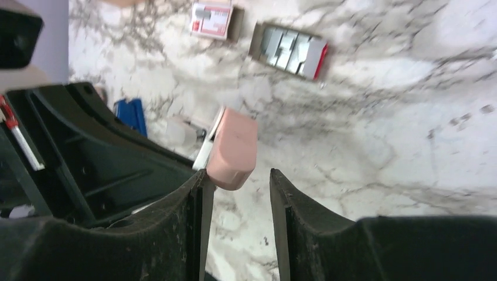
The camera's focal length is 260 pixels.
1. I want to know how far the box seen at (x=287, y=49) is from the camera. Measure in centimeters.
Roughly 24.4 centimeters.
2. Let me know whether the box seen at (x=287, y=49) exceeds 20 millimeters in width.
Yes.
